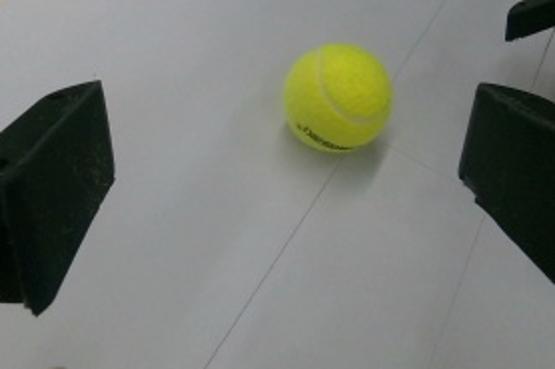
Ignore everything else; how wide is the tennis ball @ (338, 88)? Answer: about 6.2 centimeters
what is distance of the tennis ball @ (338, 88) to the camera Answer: about 23.9 centimeters
